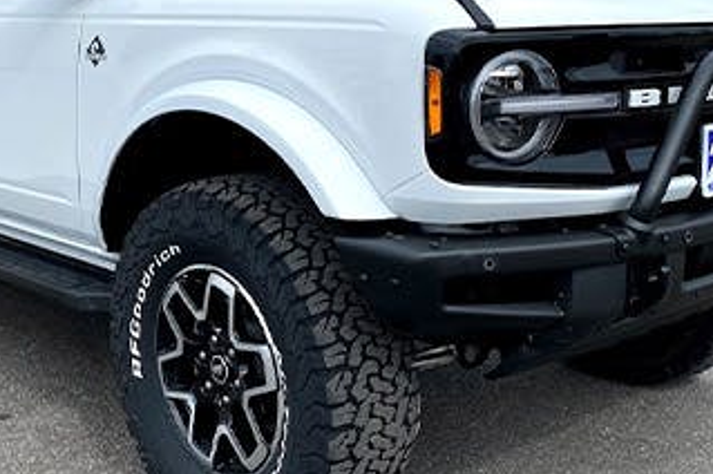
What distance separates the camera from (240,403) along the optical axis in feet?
8.26

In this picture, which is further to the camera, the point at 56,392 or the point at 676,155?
the point at 56,392

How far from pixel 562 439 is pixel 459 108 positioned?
4.82 feet

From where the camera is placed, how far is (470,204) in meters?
2.10

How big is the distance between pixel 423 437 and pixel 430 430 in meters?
0.06

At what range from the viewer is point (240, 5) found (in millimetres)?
2410

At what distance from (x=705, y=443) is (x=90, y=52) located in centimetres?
210

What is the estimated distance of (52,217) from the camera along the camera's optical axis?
10.2ft

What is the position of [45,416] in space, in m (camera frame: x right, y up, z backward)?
(-0.98, -0.57, -3.30)

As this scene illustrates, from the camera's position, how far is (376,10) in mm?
2127

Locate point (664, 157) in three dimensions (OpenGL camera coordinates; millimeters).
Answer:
(634, 165, -2205)

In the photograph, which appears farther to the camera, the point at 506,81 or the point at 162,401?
the point at 162,401

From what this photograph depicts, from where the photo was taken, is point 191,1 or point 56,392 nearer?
point 191,1

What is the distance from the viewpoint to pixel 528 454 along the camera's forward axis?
122 inches

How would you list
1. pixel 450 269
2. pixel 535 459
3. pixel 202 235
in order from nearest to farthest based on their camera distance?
pixel 450 269, pixel 202 235, pixel 535 459

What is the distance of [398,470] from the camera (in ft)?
7.69

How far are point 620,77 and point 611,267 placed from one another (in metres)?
0.41

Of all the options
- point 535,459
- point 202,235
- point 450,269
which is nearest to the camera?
point 450,269

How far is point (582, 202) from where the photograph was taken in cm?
219

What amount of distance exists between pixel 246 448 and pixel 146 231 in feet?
1.92

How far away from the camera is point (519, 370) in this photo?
7.40 ft

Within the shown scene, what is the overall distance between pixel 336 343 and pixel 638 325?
0.68m

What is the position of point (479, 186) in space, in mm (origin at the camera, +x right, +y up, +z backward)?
(243, 101, -2103)
